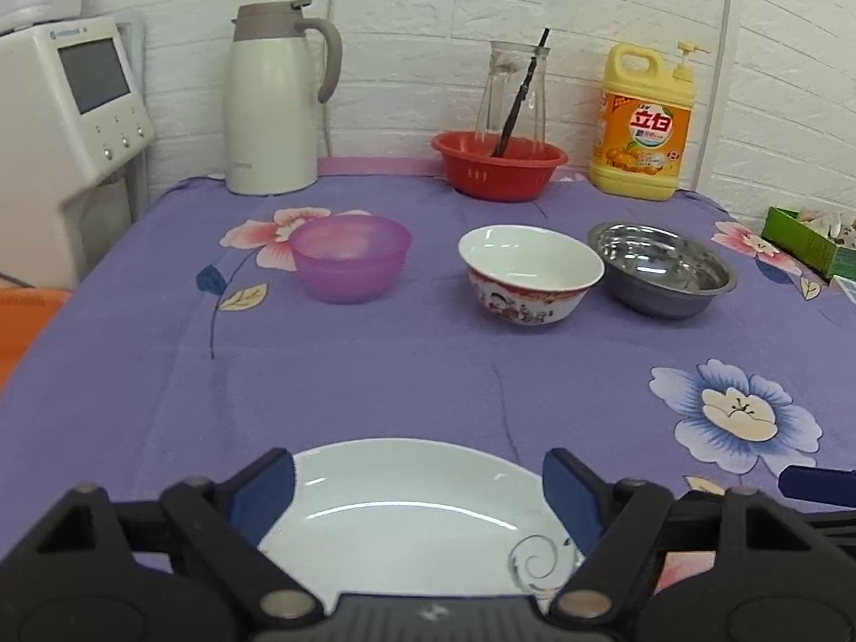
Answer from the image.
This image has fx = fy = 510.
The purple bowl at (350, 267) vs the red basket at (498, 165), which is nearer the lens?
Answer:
It looks like the purple bowl is nearer.
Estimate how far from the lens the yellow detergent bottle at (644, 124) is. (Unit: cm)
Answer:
Its depth is about 66.5 cm.
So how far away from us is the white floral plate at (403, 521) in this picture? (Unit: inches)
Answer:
It's about 8.4 in away.
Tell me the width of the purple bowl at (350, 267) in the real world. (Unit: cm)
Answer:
Looks like 9.1 cm.
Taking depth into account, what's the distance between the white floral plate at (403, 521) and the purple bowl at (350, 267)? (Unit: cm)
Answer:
The distance is about 21.3 cm.
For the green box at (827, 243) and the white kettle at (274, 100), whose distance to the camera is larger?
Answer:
The farther one is the green box.
